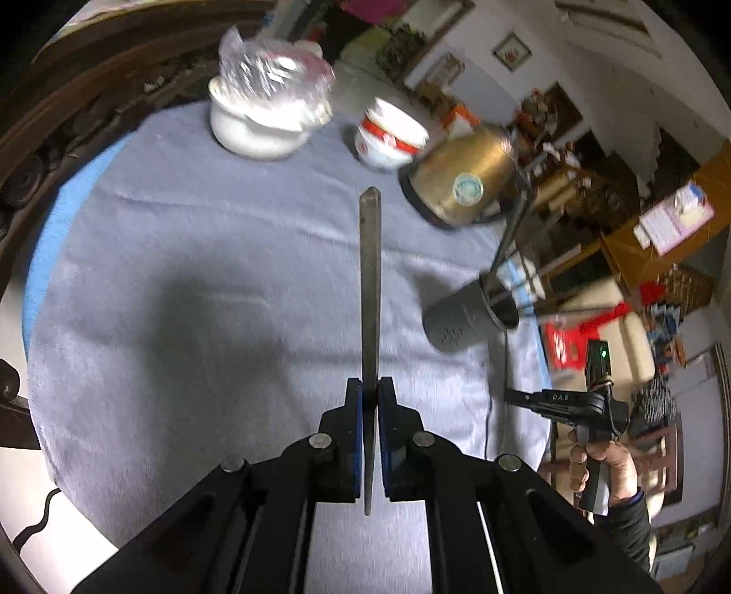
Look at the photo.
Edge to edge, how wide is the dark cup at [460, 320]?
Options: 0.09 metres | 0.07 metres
0.07 metres
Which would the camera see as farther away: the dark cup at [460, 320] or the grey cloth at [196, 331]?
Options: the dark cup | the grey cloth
the dark cup
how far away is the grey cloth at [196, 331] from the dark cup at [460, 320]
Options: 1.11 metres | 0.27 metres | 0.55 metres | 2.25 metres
0.27 metres
